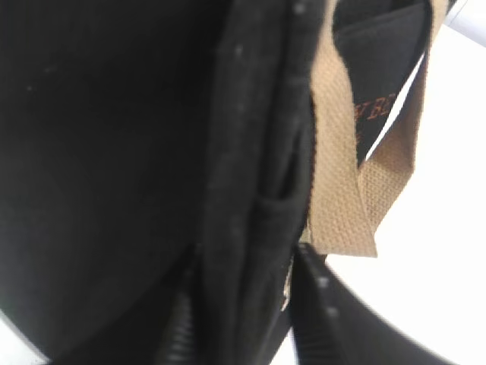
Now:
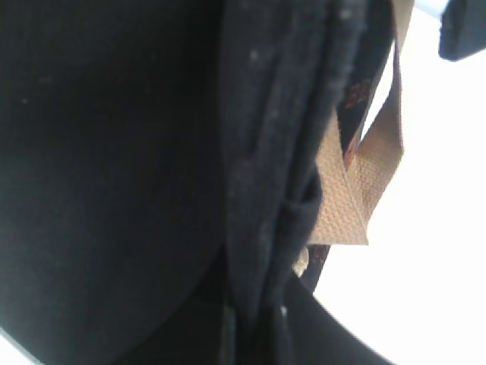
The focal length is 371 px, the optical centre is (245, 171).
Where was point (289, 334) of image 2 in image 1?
on the gripper
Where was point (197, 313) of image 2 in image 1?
on the gripper
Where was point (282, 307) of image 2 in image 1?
on the gripper
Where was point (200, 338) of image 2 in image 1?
on the gripper
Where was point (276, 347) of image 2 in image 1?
on the gripper
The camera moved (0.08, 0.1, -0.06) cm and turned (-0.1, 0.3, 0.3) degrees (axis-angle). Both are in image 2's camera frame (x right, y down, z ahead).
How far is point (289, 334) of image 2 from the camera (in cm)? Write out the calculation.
In image 1: it moves with the camera, so can't triangulate
Depth by eye: about 7.0 cm
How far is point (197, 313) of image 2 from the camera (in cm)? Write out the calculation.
In image 1: it moves with the camera, so can't triangulate
Depth by eye: about 7.8 cm
